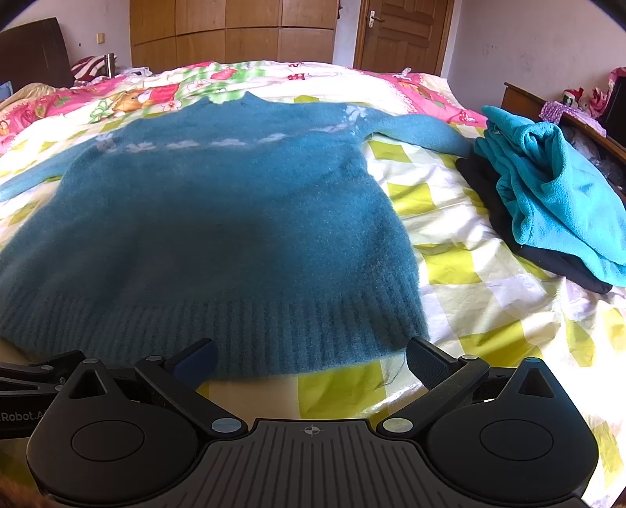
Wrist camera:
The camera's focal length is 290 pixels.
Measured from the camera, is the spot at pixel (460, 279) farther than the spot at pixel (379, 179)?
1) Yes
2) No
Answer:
2
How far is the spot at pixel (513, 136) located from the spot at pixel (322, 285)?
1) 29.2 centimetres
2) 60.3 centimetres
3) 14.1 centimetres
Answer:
1
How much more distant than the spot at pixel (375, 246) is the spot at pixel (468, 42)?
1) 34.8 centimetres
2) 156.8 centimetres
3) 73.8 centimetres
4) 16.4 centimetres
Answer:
2
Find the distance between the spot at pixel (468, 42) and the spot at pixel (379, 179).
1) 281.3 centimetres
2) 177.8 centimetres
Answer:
1
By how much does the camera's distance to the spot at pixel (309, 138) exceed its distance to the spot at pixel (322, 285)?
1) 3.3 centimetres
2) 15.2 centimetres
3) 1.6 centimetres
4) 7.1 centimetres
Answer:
2
